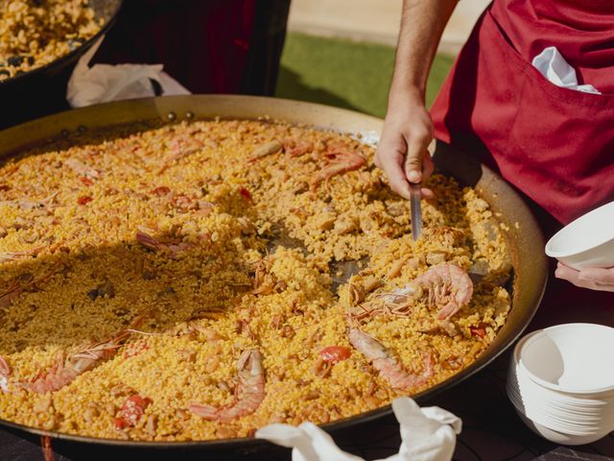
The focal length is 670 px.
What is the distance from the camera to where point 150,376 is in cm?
148

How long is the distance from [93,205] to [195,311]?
1.88 ft

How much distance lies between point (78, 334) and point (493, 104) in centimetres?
147

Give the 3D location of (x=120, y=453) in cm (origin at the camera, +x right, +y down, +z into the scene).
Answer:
(-34, 40, 121)

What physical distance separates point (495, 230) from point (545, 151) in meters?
0.30

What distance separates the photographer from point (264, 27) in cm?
369

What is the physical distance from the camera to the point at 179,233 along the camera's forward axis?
190 cm

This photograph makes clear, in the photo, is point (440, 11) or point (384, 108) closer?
point (440, 11)

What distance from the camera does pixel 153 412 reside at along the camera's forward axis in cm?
140

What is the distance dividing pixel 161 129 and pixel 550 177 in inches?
53.1

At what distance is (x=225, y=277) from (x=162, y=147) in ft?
2.48

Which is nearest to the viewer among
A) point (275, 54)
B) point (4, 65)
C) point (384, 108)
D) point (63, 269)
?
point (63, 269)

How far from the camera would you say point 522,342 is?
1429 mm

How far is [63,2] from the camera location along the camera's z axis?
9.55 feet

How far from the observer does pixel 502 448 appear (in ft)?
4.60

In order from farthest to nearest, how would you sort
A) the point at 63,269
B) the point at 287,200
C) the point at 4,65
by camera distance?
the point at 4,65, the point at 287,200, the point at 63,269

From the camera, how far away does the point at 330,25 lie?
256 inches

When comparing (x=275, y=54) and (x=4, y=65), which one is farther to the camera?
(x=275, y=54)

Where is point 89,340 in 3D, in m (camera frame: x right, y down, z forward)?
(-0.51, 0.26, 1.58)

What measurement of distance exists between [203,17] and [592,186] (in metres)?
2.17

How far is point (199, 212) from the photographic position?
1994 mm

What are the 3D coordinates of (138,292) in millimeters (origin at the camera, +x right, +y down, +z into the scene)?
(-435, 160, 1732)
